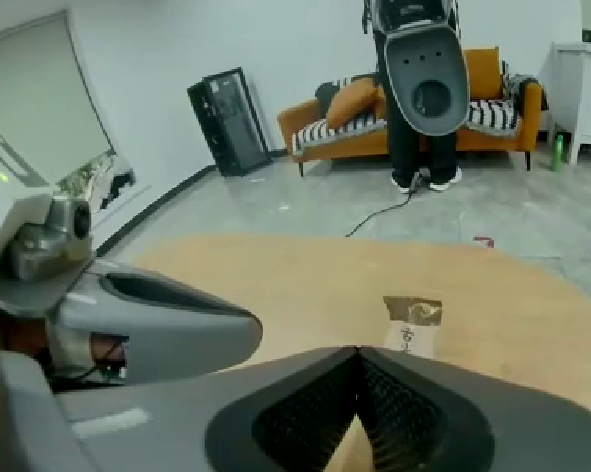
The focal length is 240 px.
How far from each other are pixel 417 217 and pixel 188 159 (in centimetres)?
294.2

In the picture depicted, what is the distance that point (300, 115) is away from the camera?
1.725 m

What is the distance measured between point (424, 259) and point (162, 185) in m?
3.156

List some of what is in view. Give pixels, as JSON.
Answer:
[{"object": "wrapper", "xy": [411, 325]}, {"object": "backpack rig", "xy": [411, 24]}]

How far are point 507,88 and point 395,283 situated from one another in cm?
161.9

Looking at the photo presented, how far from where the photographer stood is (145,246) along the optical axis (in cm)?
200.7

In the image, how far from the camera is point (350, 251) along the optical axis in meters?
0.351

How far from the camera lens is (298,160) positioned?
1797 mm

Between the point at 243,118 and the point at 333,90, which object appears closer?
the point at 333,90

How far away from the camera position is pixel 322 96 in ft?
6.176

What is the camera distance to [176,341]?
4.00 inches

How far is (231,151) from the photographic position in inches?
95.82

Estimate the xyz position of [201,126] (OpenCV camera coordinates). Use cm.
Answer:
(-104.8, -115.3, 245.4)

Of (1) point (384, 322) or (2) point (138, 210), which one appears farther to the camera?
(2) point (138, 210)

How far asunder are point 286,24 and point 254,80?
0.638 metres

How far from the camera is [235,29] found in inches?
75.30

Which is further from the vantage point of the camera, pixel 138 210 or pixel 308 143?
pixel 138 210

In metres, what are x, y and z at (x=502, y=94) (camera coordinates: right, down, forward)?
(1.274, -0.945, 1.009)
